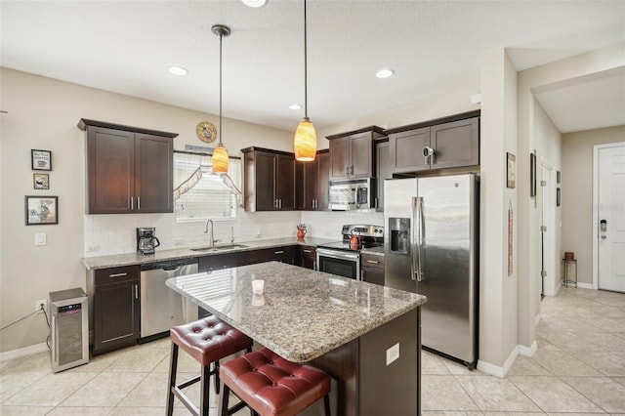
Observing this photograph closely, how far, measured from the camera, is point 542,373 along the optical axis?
270 centimetres

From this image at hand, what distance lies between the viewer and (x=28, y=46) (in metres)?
2.57

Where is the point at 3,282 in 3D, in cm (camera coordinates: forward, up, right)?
(294, -73, -302)

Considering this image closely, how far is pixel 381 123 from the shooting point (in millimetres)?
4457

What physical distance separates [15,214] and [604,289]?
8212 millimetres

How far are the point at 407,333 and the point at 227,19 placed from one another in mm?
2491

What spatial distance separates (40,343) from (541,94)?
5.96 metres

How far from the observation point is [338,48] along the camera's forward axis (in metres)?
2.65

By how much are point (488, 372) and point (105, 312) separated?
369 cm

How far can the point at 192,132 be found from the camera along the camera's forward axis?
425 centimetres

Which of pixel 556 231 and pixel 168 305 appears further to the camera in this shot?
pixel 556 231

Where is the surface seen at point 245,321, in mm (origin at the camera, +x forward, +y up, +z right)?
(1484, -561, -330)

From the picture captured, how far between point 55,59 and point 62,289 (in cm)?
232

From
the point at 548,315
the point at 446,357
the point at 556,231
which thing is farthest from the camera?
the point at 556,231

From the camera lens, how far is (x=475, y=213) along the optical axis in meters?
2.76

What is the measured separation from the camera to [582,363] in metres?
2.85

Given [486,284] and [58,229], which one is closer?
[486,284]

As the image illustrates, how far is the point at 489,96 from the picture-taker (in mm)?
2730

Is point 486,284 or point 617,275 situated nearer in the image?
point 486,284

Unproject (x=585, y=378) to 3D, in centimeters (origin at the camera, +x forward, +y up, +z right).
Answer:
(262, -148, 237)

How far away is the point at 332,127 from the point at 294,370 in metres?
4.35

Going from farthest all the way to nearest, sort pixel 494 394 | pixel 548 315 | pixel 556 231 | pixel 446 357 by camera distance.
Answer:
pixel 556 231 → pixel 548 315 → pixel 446 357 → pixel 494 394

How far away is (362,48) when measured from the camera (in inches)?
104
